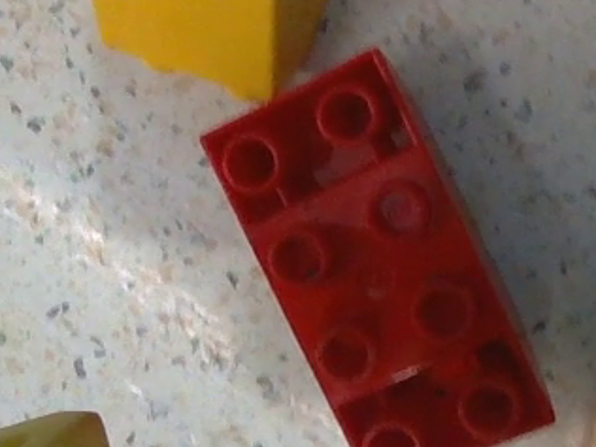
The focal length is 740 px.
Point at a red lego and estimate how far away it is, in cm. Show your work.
Location: (355, 223)
Endpoints: (289, 319), (472, 230)
Span in pixels = √((472 - 289)² + (319 - 230)²) = 203 px
Real span ≈ 3.2 cm
Distance from the camera = focal length × real span / span in pixels = 740 × 3.2 / 203 = 11.7 cm
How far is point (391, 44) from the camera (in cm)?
12.8
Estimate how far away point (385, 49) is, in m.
0.13
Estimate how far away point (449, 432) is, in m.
0.11
